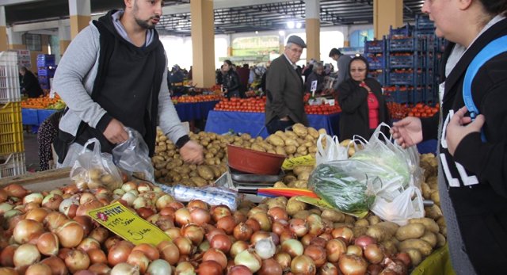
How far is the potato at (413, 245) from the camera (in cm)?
182.3
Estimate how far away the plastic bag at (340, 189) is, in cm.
208.8
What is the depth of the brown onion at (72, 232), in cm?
143.4
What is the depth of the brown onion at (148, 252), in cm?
135.9
